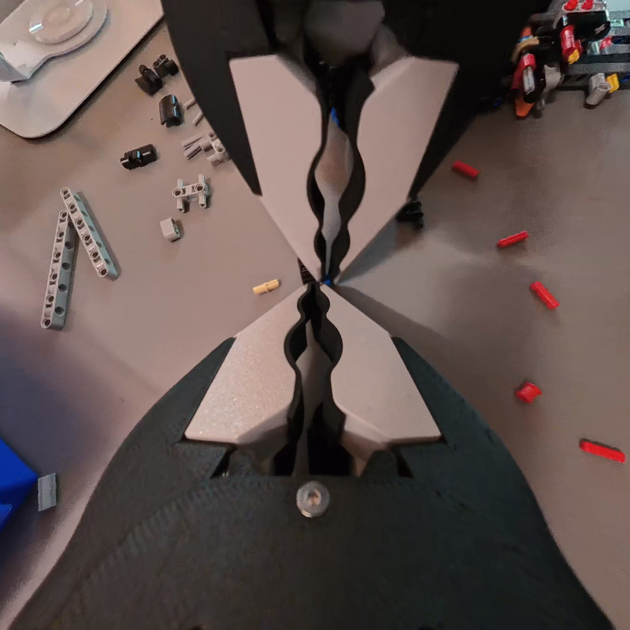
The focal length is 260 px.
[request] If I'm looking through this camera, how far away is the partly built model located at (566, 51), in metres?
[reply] 0.140 metres
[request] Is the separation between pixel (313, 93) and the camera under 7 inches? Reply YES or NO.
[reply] YES
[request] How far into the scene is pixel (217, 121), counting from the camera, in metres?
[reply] 0.083 metres
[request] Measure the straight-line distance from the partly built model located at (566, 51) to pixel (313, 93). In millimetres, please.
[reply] 166 millimetres
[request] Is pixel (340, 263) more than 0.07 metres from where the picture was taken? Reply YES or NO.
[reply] YES
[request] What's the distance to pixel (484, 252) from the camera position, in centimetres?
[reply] 15.3 centimetres
